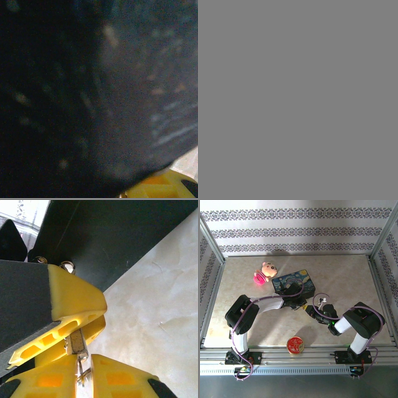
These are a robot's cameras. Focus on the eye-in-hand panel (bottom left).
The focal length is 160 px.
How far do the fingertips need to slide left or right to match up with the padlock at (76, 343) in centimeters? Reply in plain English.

The lateral shift required before the jaws line up with the padlock at (76, 343) is 0.5 cm to the left.

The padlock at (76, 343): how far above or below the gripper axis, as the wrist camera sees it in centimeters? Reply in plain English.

In the eye-in-hand camera, the up/down gap between the gripper's aim and the padlock at (76, 343) is 1.0 cm up.

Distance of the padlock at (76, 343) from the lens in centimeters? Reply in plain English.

The range from the camera to the padlock at (76, 343) is 9.2 cm.

